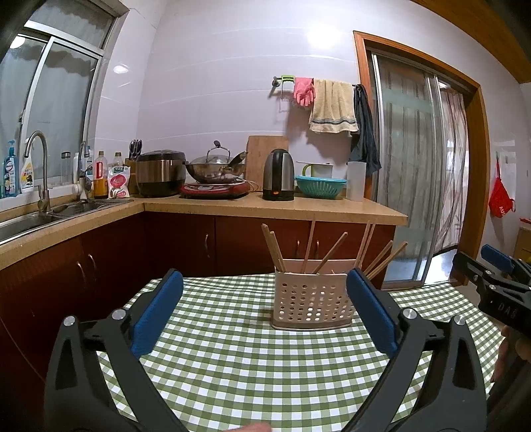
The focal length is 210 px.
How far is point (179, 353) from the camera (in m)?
0.296
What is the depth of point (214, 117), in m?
1.247
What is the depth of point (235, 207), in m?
0.757
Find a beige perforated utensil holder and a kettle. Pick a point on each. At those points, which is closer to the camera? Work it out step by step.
Beige perforated utensil holder: pixel (308, 302), depth ≈ 36.9 cm
Kettle: pixel (279, 171), depth ≈ 86.8 cm
Depths: 36.9 < 86.8
Closer: beige perforated utensil holder
